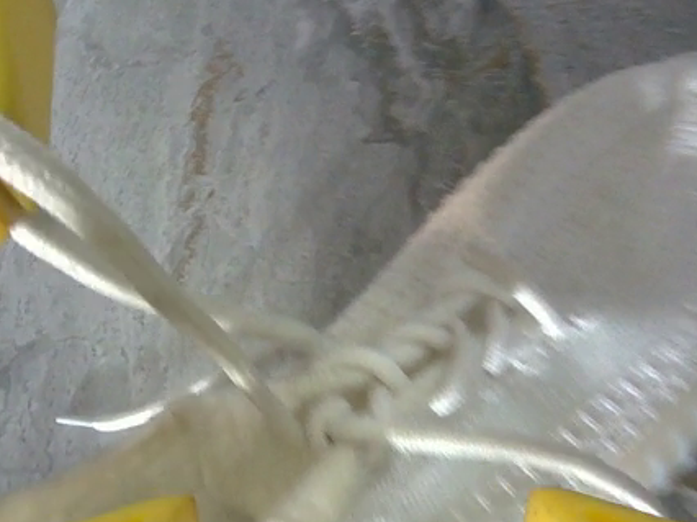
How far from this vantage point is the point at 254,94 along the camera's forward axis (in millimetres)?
266

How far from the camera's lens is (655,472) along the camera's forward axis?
145 mm

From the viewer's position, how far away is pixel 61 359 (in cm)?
23.5

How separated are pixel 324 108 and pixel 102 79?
0.118 meters

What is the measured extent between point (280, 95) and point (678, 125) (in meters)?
0.150

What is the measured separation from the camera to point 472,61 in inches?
9.49

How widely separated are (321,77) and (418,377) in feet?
0.521

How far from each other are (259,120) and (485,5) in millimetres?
99

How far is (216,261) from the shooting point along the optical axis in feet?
0.769

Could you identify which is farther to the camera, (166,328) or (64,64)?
(64,64)

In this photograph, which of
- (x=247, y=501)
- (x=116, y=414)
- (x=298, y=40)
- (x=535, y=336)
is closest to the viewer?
(x=247, y=501)

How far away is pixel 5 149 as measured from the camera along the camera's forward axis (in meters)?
0.056

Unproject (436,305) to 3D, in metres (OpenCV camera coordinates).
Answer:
(0.021, 0.010, 0.150)

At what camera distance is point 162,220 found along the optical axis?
25.0 cm

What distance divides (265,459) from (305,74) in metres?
0.178

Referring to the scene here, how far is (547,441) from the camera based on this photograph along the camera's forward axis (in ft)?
0.480

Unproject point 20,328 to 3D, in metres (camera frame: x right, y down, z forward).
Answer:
(-0.127, 0.026, 0.247)

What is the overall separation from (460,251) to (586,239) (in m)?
0.037

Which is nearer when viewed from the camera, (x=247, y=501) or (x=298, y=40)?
(x=247, y=501)

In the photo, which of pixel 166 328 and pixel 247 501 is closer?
pixel 247 501

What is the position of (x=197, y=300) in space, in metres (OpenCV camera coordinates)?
(-0.053, 0.014, 0.226)

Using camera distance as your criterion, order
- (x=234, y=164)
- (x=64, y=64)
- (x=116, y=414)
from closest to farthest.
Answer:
(x=116, y=414)
(x=234, y=164)
(x=64, y=64)

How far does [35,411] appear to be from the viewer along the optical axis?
8.98 inches
